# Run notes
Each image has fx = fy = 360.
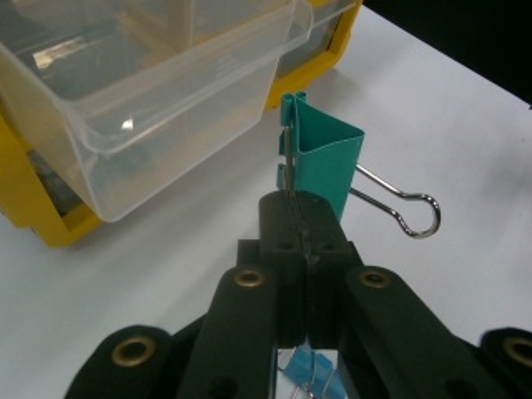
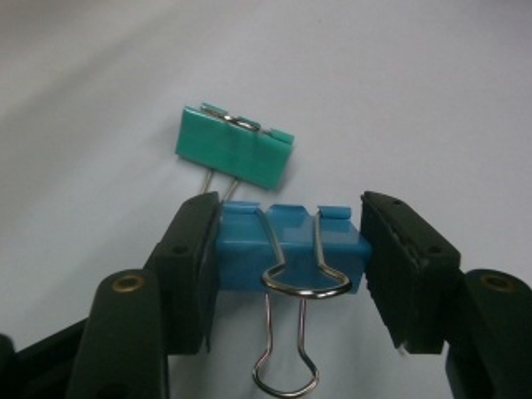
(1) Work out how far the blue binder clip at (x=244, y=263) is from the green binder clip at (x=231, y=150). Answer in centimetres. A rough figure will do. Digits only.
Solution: 6
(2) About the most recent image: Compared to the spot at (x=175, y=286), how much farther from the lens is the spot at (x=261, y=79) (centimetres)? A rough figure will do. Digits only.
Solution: 11
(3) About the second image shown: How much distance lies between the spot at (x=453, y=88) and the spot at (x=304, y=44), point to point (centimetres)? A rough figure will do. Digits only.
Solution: 9
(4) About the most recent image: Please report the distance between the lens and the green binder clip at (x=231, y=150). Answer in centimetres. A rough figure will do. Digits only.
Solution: 13
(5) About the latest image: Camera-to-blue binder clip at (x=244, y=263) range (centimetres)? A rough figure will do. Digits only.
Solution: 9
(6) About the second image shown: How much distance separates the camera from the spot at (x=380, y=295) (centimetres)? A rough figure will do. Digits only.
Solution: 9
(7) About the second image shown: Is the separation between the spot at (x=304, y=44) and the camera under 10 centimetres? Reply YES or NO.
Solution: NO.
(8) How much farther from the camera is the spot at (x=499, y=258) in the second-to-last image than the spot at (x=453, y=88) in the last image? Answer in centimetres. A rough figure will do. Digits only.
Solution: 16
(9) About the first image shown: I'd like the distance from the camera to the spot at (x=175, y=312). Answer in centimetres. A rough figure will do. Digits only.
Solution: 27
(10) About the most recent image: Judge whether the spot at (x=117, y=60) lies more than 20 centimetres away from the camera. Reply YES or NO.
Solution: NO.
